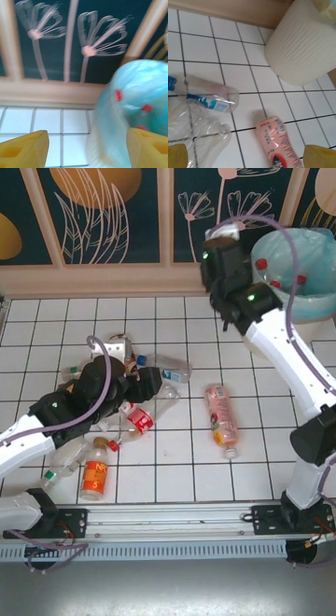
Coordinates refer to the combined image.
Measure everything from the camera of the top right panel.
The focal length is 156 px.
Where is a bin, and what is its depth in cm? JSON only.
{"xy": [303, 47], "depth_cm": 42.8}
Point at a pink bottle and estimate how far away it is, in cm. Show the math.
Pixel: (283, 157)
Edge pixels: (269, 162), (294, 150)
Span in pixels = √((294 − 269)² + (162 − 150)²) = 28 px
True span ≈ 6.0 cm
Distance = focal length × true span / span in pixels = 156 × 6.0 / 28 = 33.4 cm
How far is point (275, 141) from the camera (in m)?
0.339
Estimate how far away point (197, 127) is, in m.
0.339
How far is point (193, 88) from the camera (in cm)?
37.7
